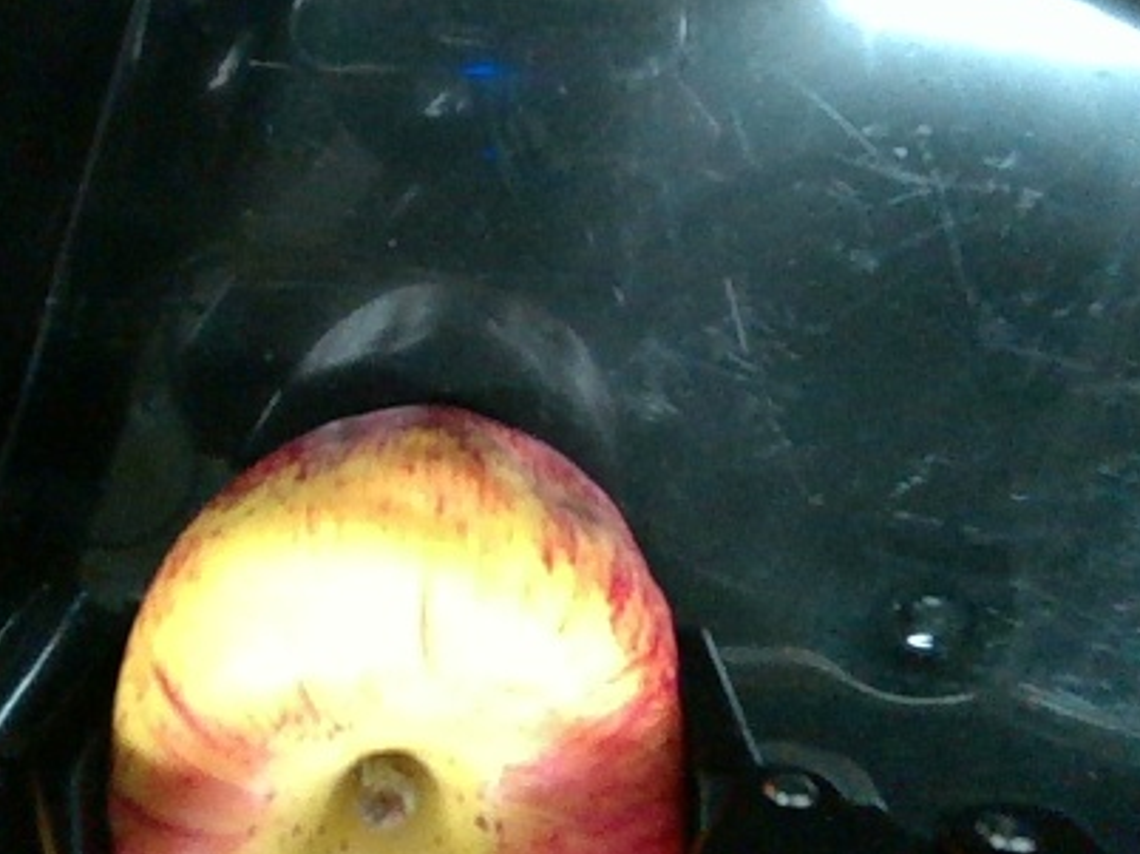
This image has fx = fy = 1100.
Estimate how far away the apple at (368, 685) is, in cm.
12.2
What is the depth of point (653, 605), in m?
0.13
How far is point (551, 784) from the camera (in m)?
0.12
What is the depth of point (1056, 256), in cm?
16.3
